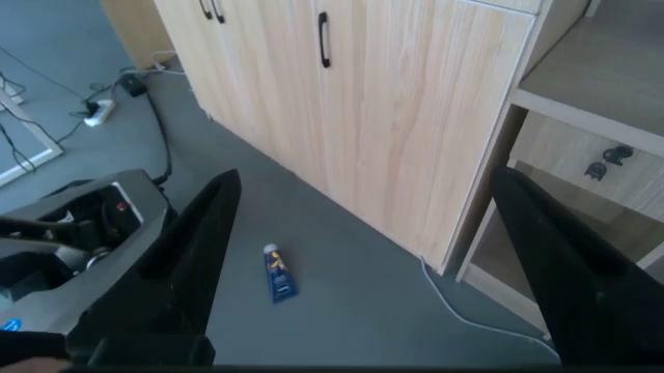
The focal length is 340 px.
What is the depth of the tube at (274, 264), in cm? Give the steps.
Physical size ≈ 18.3 cm
Endpoints: (268, 244), (286, 298)
Size in pixels = √((286 − 268)² + (298 − 244)²) = 57 px
Depth = focal length × physical size ÷ size in pixels = 340 × 18.3 ÷ 57 = 109.2 cm
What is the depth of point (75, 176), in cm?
135.7
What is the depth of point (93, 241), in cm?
96.3
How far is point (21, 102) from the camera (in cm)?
167.6
